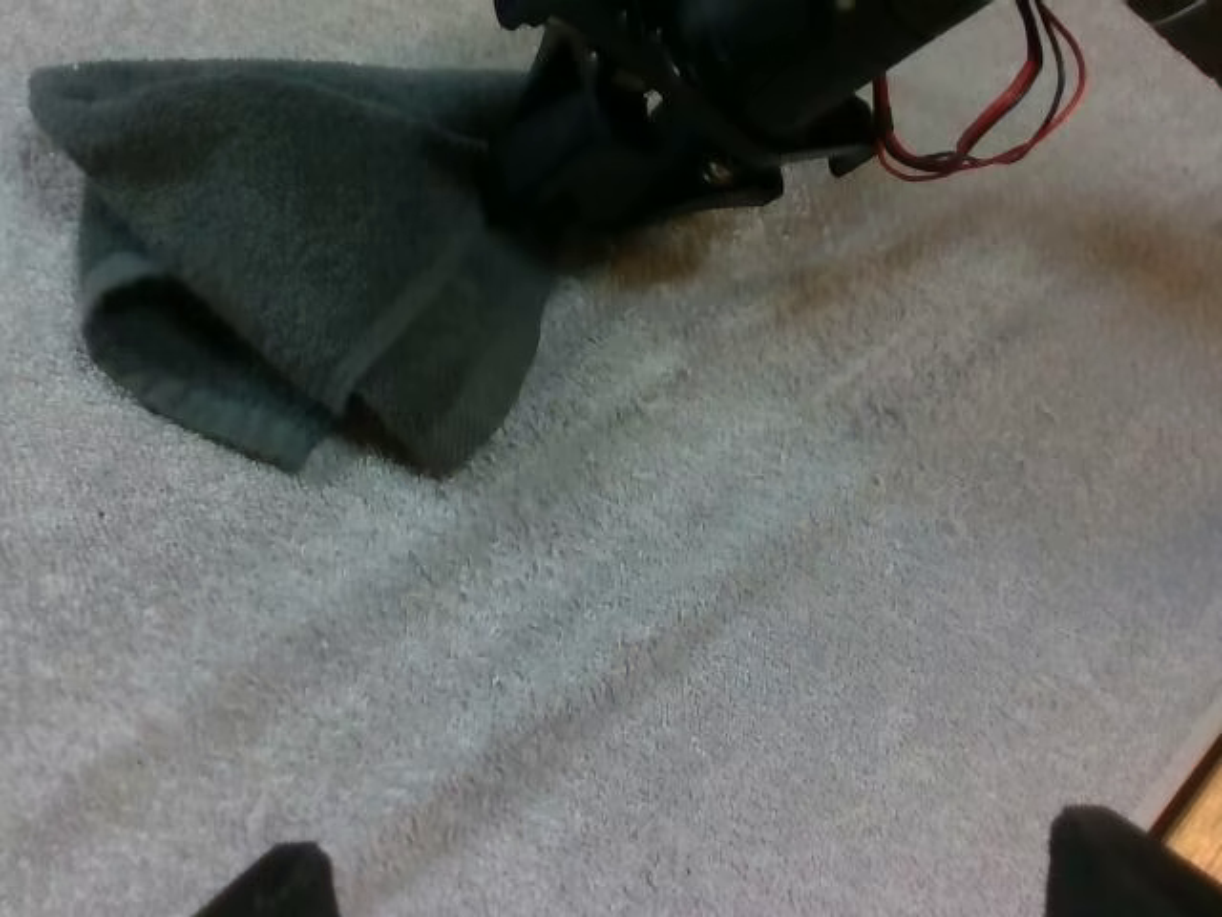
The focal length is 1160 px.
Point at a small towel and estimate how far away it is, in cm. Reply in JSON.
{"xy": [294, 266], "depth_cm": 33.6}
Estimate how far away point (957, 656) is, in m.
0.364
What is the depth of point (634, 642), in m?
0.337
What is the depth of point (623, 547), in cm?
35.0
